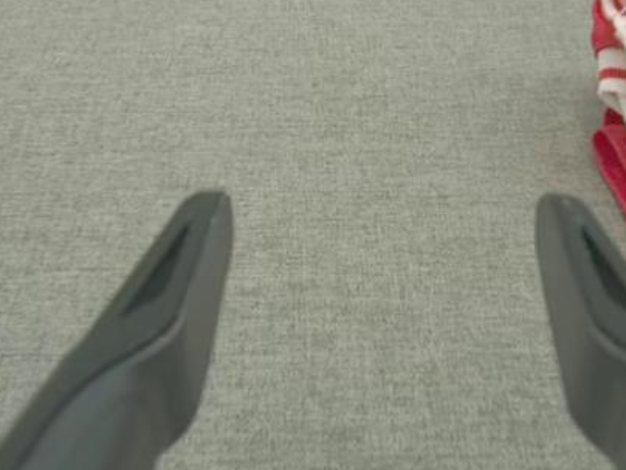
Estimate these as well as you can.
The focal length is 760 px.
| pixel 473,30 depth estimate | 26.8 centimetres |
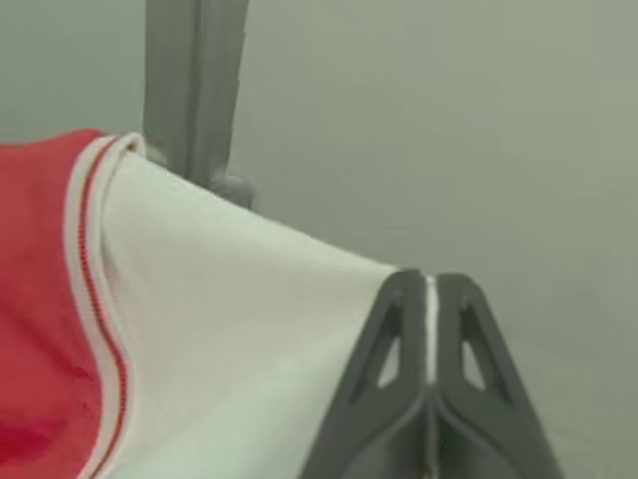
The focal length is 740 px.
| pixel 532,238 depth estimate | 60.9 centimetres |
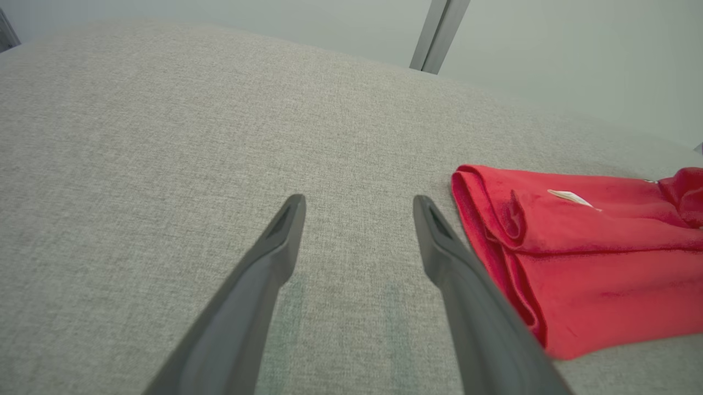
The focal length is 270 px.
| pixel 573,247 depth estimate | 15.9 centimetres |
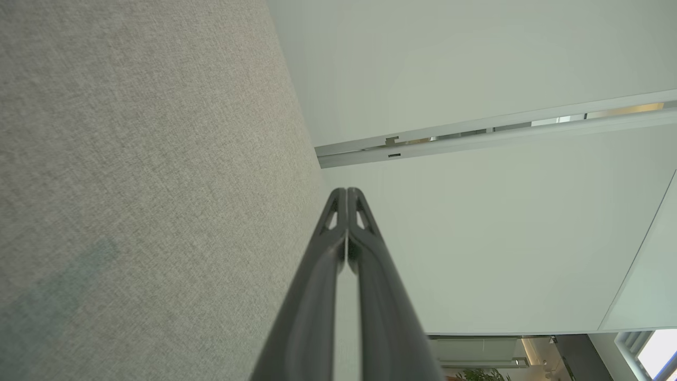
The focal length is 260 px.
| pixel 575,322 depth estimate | 101.3 centimetres |
